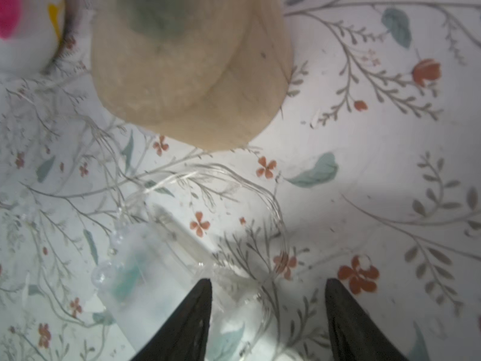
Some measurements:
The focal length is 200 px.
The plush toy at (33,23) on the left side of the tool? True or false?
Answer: true
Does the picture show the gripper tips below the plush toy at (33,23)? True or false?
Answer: true
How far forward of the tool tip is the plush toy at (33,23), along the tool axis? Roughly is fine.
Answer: approx. 0.14 m
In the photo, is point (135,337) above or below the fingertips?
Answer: below
